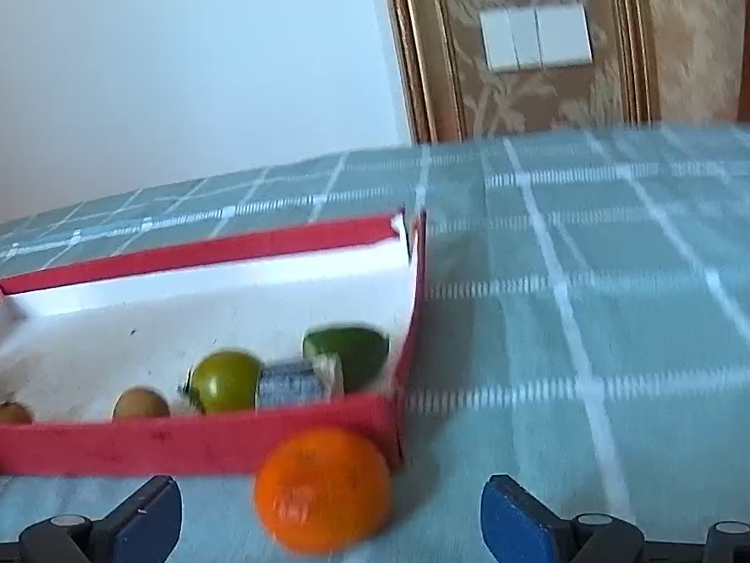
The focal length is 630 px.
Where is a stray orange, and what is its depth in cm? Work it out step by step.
Position in the image: (321, 491)
Edges: (259, 517), (386, 463)
Span in the image = √((386 - 259)² + (517 - 463)²) = 138 px
Real span ≈ 4.4 cm
Depth = focal length × real span / span in the image = 630 × 4.4 / 138 = 20.1 cm
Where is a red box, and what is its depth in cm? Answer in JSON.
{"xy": [275, 285], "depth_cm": 40.1}
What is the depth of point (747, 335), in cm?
25.8
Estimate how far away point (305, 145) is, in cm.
96.8
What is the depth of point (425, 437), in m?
0.249
